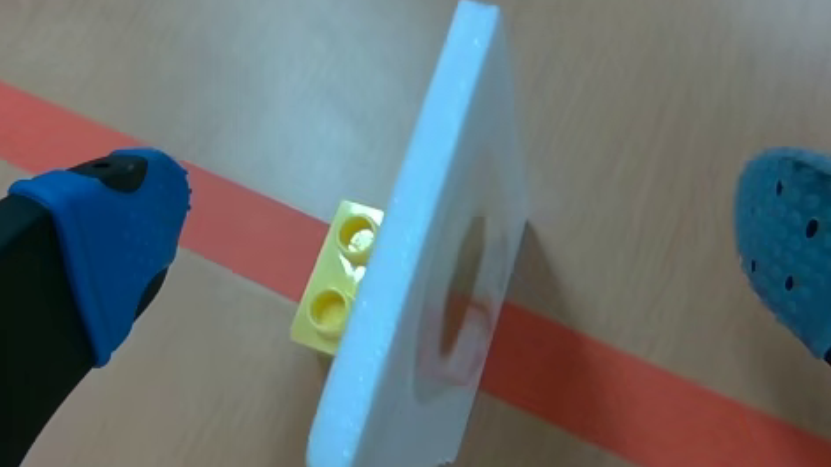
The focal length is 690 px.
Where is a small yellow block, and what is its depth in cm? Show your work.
Pixel: (340, 265)
Endpoints: (310, 348), (361, 205)
Size in the image = √((361 - 310)² + (348 - 205)²) = 152 px
Actual size ≈ 3.3 cm
Distance = focal length · actual size / size in the image = 690 · 3.3 / 152 = 15.0 cm
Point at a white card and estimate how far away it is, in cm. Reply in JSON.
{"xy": [391, 333], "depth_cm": 7.4}
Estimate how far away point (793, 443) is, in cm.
13.9
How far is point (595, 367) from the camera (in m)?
0.151
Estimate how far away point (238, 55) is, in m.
0.200
